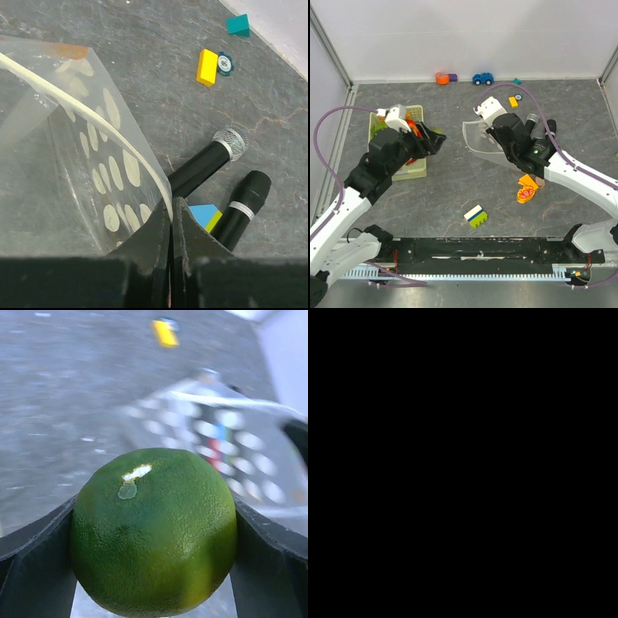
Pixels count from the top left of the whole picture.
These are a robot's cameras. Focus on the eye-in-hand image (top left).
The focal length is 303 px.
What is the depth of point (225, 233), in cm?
39.8
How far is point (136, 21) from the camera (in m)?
0.414
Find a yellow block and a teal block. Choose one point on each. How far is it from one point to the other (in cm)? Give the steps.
Yellow block: at (206, 67), depth ≈ 44.7 cm
Teal block: at (238, 24), depth ≈ 49.2 cm
Difference across the image ≈ 10.3 cm
Depth difference = 49.2 - 44.7 = 4.5 cm
Distance = √(difference across the image² + depth difference²) = √(10.3² + 4.5²) = 11.2 cm
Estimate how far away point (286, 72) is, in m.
0.557
